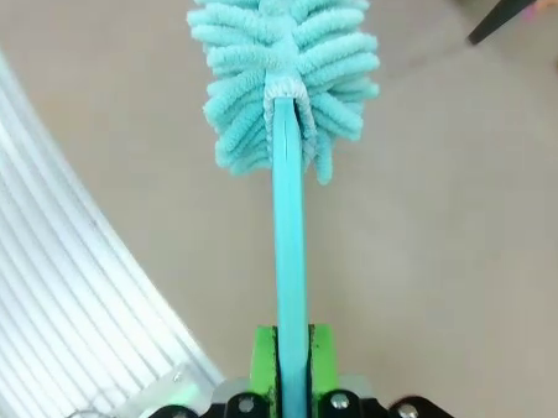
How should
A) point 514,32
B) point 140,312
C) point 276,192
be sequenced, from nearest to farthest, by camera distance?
point 276,192, point 514,32, point 140,312

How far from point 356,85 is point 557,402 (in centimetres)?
45.8

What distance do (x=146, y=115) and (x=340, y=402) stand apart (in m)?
0.37

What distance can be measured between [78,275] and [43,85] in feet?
0.88

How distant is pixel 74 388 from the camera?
1.865 feet

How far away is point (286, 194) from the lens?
0.432 ft

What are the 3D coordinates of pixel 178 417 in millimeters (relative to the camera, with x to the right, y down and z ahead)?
(-25, 51, 100)

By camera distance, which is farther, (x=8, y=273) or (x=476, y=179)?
(x=8, y=273)

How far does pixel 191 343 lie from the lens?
21.81 inches

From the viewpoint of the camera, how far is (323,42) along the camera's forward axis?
0.14 m

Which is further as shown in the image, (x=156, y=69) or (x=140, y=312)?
(x=140, y=312)

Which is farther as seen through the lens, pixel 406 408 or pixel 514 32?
pixel 514 32

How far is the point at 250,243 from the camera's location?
410 millimetres

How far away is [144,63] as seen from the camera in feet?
1.35

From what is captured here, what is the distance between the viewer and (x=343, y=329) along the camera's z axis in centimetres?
40.8

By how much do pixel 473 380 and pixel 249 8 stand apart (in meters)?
0.41

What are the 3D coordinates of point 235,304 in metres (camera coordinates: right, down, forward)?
(-0.041, 0.090, 0.413)

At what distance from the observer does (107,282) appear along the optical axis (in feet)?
1.84

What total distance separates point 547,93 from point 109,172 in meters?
0.45

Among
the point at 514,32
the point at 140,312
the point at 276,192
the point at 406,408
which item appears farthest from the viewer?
the point at 140,312

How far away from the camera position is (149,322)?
0.56 m

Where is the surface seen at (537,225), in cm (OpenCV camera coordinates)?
(25.8, 1.5, 39.4)

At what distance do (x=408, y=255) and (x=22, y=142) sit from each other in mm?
535
